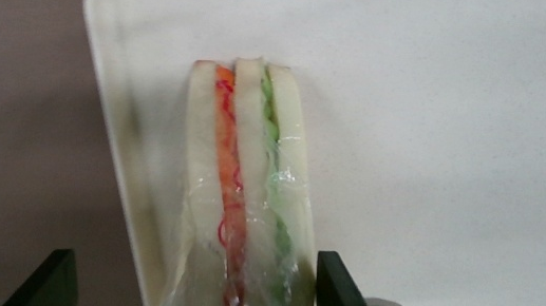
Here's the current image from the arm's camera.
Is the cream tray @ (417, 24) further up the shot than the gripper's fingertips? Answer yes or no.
Yes.

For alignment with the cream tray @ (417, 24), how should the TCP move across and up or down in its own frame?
To line the gripper up with the cream tray @ (417, 24) in its own frame, it should move 3.9 inches to the right and 3.7 inches up.

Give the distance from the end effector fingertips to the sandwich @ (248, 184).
Estimated at 1.6 inches.

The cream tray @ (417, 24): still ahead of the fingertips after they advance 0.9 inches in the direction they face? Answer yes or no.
yes

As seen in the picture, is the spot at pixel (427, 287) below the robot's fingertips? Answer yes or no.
Yes.

